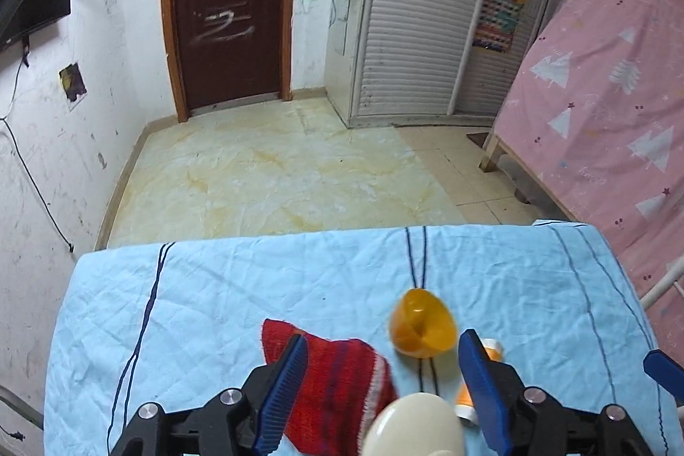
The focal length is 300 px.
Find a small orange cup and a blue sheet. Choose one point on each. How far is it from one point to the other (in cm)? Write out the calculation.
Small orange cup: at (423, 331), depth ≈ 17.4 cm
Blue sheet: at (547, 289), depth ≈ 23.0 cm
Gap in the image plane ≈ 12.1 cm
Depth gap = 23.0 - 17.4 = 5.6 cm
Straight-line distance = sqrt(gap in the image plane^2 + depth gap^2) = sqrt(12.1^2 + 5.6^2) = 13.3 cm
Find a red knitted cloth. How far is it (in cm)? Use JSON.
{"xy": [345, 390], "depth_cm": 14.2}
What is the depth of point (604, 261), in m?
0.27
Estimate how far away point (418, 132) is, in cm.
184.5
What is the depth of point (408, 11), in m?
1.20
